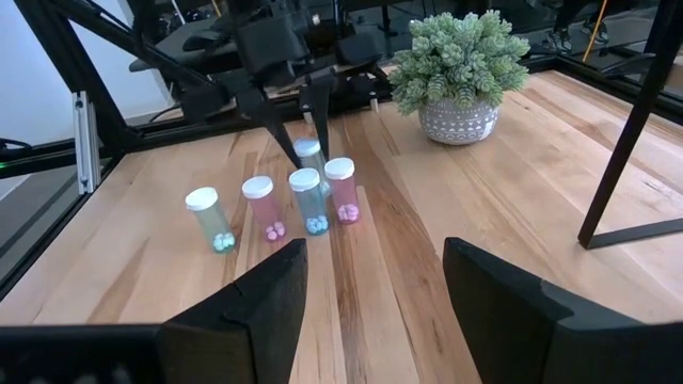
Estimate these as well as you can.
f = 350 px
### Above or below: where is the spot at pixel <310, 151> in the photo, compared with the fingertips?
Above.

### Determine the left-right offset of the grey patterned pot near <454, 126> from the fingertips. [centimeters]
10.8 centimeters right.

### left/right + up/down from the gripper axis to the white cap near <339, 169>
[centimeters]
1.9 centimeters left / 3.3 centimeters down.

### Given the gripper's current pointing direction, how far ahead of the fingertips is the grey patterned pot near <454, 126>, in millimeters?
Around 297 millimeters.

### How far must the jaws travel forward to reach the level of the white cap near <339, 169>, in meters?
Around 0.196 meters.

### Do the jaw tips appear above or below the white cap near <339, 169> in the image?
Below.

